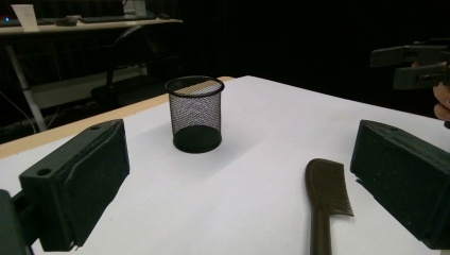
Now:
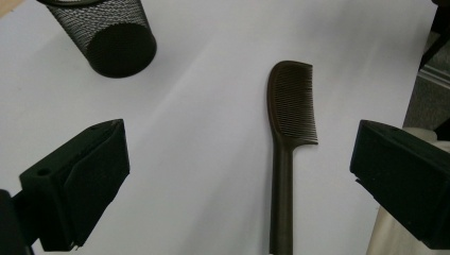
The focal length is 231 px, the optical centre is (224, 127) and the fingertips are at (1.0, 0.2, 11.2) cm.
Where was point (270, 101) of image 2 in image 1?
[307, 180]
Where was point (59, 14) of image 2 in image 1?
[177, 101]
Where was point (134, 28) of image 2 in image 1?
[209, 128]
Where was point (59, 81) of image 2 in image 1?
[149, 149]
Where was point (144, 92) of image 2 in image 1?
[207, 164]
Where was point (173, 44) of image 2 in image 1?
[234, 140]
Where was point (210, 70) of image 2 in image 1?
[260, 157]
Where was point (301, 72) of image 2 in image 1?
[334, 166]
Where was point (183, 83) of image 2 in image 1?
[237, 162]
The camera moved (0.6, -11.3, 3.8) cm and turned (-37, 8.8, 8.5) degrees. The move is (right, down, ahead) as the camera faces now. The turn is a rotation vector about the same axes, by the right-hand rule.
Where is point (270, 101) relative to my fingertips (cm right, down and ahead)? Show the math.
In image 1: (307, 180)
Lens distortion: small
With the camera's turn undone = (307, 180) rotated by (37, -8.8, -8.5) degrees = (268, 14)
Parallax in y = 14 - 101 = -87 px
Pixels from centre = 14 - 127 = -113 px
Depth = (focal length × move down - pixels from centre × move ahead) / parallax = (231 × (-11.3) - (-113) × 3.8) / (-87) = (-2610.3 - (-429.4)) / (-87) = -2180.9 / (-87) = 25.1 cm
Right of the camera = (x - centre x) × depth / focal length = (270 - 224) × 25.1 / 231 = 5.0 cm
Down from the camera = (y - centre y) × depth / focal length = (101 - 127) × 25.1 / 231 = -2.8 cm
Offset = (right, down, depth) - fingertips = (5.0, -2.8, 25.1) - (1.0, 0.2, 11.2) = (4.0, -3.0, 13.9) cm
Would closing now pinch that exact spot? no
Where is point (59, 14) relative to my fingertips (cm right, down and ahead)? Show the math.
In image 1: (177, 101)
Lens distortion: small
With the camera's turn undone = (177, 101) rotated by (37, -8.8, -8.5) degrees = (93, -83)
Parallax in y = -83 - 14 = -97 px
Pixels from centre = -83 - 127 = -210 px
Depth = (focal length × move down - pixels from centre × move ahead) / parallax = (231 × (-11.3) - (-210) × 3.8) / (-97) = (-2610.3 - (-798)) / (-97) = -1812.3 / (-97) = 18.7 cm
Right of the camera ≈ -13.5 cm
Down from the camera ≈ -9.3 cm
Offset = (right, down, depth) - fingertips = (-13.5, -9.3, 18.7) - (1.0, 0.2, 11.2) = (-14.5, -9.5, 7.5) cm
Would closing now pinch that exact spot? no
